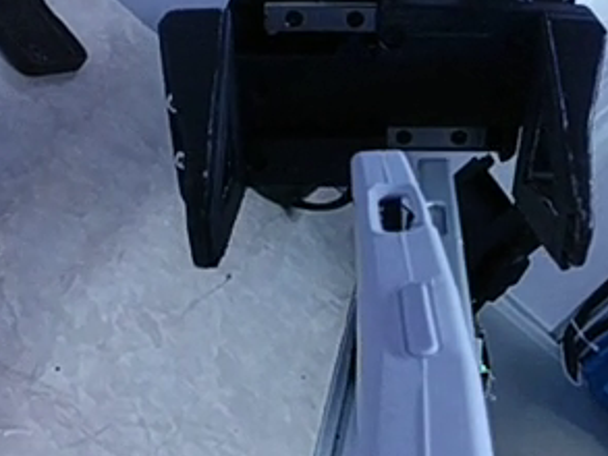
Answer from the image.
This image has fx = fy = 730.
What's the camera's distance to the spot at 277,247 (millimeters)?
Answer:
569 millimeters
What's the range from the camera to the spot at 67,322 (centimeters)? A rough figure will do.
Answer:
37 centimeters
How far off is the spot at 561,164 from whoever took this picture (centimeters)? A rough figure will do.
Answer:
19 centimeters
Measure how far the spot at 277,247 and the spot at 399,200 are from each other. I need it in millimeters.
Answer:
450 millimeters
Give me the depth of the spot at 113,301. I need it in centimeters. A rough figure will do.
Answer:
41 centimeters
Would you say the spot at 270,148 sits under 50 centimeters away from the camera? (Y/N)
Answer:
Y
